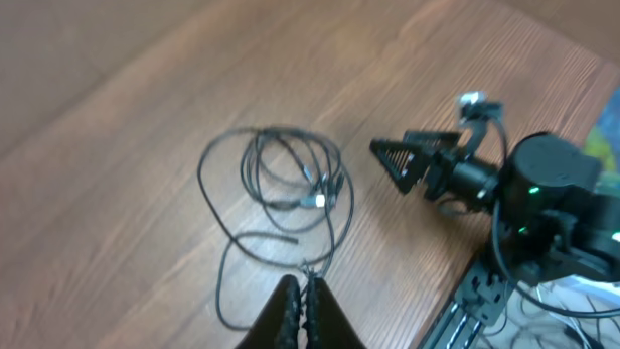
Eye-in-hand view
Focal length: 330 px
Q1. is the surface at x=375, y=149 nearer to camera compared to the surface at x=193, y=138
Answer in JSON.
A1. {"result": true}

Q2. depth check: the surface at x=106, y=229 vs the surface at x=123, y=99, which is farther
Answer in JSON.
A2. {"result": "surface at x=123, y=99"}

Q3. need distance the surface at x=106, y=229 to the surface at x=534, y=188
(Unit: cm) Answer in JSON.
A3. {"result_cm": 60.2}

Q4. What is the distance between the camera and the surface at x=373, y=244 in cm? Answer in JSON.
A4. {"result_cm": 55.0}

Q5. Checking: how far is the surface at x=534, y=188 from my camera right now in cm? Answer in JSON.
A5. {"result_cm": 31.1}

